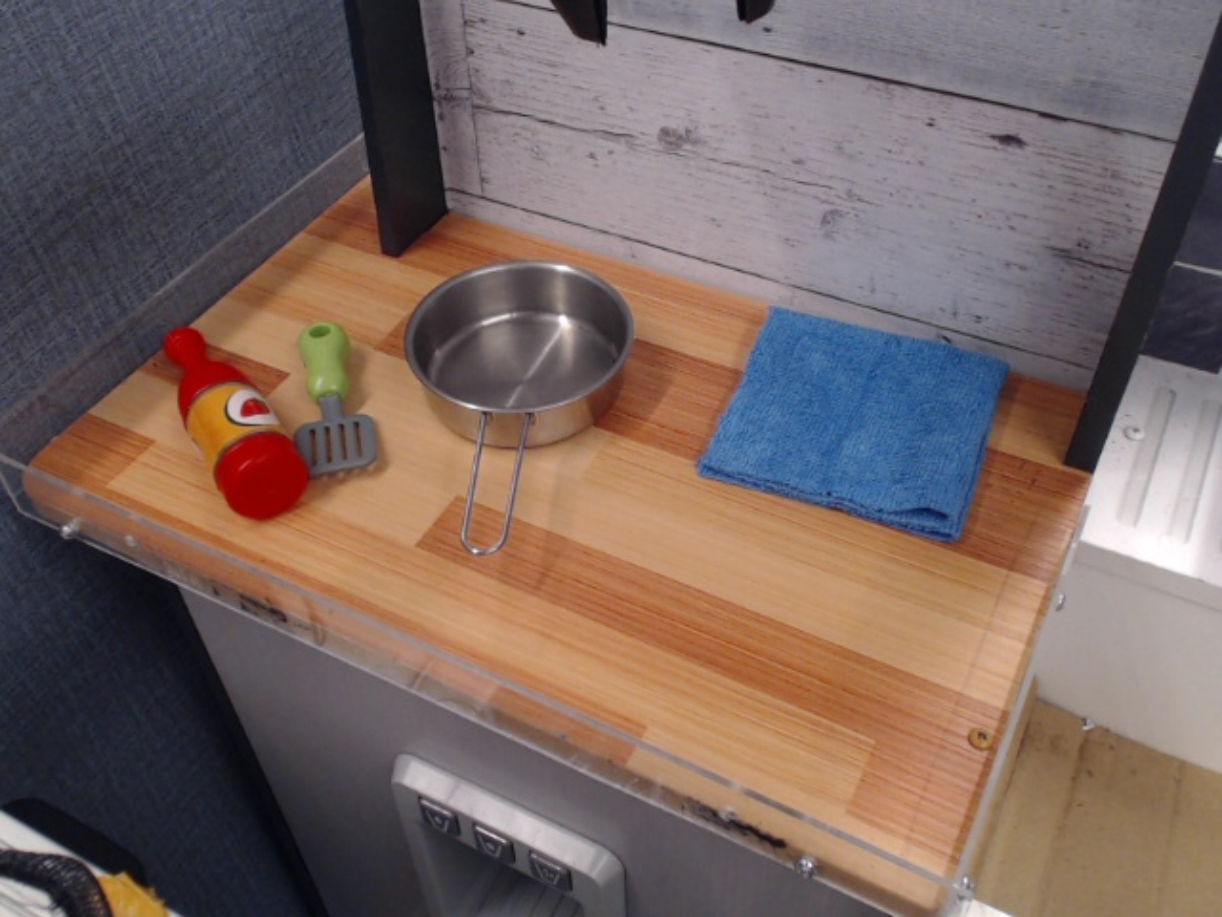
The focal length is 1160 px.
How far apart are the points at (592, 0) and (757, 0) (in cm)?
5.7
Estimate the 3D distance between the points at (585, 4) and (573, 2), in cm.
0.4
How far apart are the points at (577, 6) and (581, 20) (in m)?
0.01
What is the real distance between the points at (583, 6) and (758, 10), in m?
0.06
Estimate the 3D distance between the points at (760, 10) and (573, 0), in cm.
6.7
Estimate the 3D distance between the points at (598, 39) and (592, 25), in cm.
1.1
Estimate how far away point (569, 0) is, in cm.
37.8
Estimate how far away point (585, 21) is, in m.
0.39
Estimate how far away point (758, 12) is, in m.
0.40
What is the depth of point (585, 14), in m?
0.39
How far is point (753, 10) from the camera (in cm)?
39.9
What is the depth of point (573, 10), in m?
0.39
